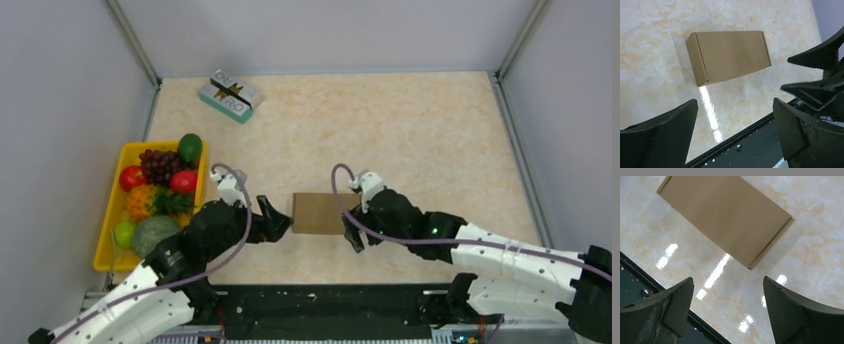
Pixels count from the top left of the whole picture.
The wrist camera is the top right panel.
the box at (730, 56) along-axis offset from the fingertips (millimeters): 140
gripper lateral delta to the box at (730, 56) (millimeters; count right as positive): -8
